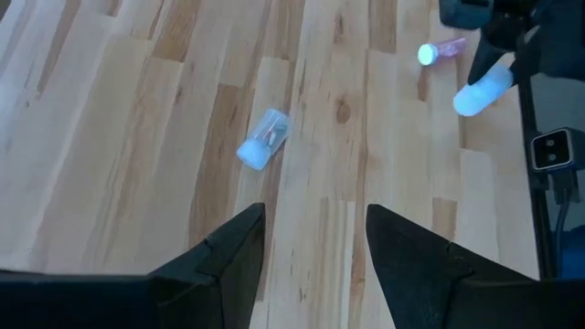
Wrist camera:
Q: If the wrist rolled 180 degrees so the camera is upside down, would the pink bottle at pixel column 448, row 48 show up to the right or left of the small white-capped bottle at pixel column 267, row 137?
A: left
Q: Does nudging the small white-capped bottle at pixel column 267, row 137 toward the right edge of the picture mean closing in on the round white cap at pixel column 427, row 50 sideways?
A: yes
Q: If you convert top-origin pixel y to y-up coordinates using y' = height - y, which has the smaller y', the small white-capped bottle at pixel column 267, row 137 or the round white cap at pixel column 427, row 50?
A: the small white-capped bottle
Q: Cropping slivers off the image's upper edge, which object is lost sooner, the small white-capped bottle at pixel column 267, row 137 or the round white cap at pixel column 427, row 50?
A: the round white cap
Q: From the middle of the image, which direction, right or left, should a sideways sweep go so that it meets the round white cap at pixel column 427, row 50 on its way to the border?
A: right
